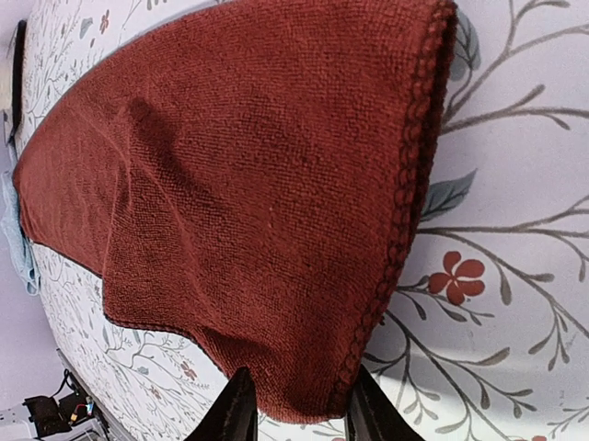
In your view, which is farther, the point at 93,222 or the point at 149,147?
the point at 93,222

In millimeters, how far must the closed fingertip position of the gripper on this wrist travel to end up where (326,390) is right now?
11

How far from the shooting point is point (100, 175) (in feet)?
0.57

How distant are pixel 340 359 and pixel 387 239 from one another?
4.2 centimetres

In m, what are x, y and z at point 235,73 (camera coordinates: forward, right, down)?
(0.096, -0.020, -0.048)

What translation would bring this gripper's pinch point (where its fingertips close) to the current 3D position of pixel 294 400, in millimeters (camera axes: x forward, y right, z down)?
(6, -2, 13)

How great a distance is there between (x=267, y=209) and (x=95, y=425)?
85.8 centimetres

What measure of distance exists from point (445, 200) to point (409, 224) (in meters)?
0.01

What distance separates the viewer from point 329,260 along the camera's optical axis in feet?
0.30

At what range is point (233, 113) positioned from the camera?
0.325 feet

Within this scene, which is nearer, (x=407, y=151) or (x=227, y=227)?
(x=407, y=151)

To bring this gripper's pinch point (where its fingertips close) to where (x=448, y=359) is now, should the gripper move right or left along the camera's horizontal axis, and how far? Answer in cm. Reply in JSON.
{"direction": "right", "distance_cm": 4.5}

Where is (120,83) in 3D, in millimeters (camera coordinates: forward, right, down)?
(135, -91, -70)

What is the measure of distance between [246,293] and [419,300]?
0.06 m

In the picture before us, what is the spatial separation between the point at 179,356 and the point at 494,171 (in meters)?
0.19

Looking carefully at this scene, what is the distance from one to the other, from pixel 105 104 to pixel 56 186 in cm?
17.1

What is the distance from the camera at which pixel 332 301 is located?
9.3 cm

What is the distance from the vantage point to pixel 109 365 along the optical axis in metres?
0.28

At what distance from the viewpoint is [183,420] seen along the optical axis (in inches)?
7.90

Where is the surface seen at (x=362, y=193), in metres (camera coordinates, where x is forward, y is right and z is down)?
(0.082, 0.018, -0.007)

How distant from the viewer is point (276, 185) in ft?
0.31

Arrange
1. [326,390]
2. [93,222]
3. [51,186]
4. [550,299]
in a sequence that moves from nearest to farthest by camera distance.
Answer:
1. [550,299]
2. [326,390]
3. [93,222]
4. [51,186]

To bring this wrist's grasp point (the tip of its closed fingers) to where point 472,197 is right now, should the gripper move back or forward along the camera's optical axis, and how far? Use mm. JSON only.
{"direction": "back", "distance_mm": 23}

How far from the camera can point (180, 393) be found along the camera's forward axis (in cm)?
18.6

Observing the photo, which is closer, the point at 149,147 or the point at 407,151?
the point at 407,151

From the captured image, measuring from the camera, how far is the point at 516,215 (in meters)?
0.06

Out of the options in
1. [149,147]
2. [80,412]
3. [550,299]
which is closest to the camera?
[550,299]
